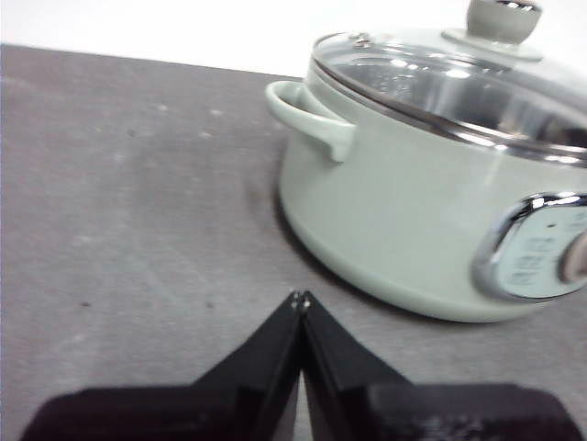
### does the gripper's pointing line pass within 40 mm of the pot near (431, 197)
no

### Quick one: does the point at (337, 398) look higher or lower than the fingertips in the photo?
lower

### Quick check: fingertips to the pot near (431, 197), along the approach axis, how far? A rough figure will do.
104 mm

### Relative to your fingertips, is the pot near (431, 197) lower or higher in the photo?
higher

